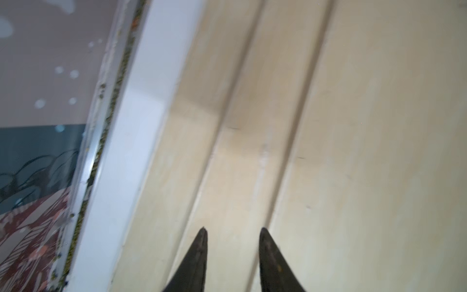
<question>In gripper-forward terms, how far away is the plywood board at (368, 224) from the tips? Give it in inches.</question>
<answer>2.1in</answer>
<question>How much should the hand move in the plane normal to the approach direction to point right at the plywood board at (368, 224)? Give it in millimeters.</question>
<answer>140mm right, 58mm down</answer>
